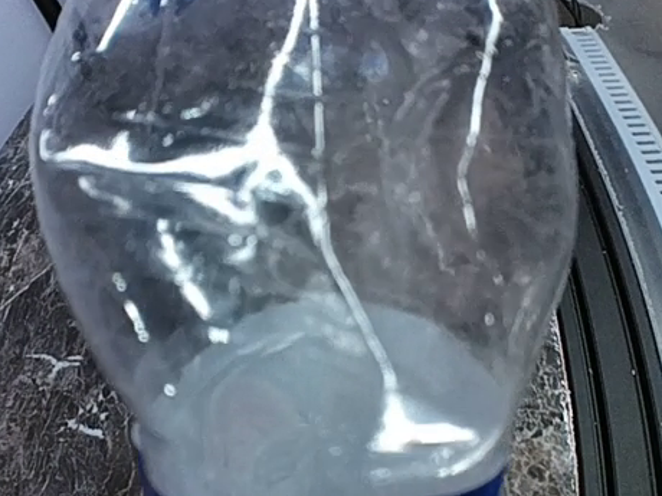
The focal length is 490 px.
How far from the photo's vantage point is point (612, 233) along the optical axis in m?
0.298

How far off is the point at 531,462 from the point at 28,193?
59.1 centimetres

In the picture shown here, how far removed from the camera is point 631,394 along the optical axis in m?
0.233

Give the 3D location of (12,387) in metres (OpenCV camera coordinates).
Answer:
(-0.268, 0.116, 0.344)

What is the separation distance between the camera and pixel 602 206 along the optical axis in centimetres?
31.2

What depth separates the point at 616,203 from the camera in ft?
1.006

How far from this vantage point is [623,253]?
0.287 m

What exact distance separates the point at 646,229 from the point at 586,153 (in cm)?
8.2

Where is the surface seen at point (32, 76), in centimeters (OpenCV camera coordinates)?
(-54.1, -31.9, 75.2)

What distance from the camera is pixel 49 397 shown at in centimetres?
32.9

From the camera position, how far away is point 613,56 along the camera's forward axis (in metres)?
0.410

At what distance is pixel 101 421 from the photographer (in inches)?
12.04

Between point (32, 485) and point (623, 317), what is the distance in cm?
41.7

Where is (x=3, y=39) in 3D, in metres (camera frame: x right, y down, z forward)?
(-0.568, -0.373, 0.680)

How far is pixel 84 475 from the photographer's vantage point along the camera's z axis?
0.282 m
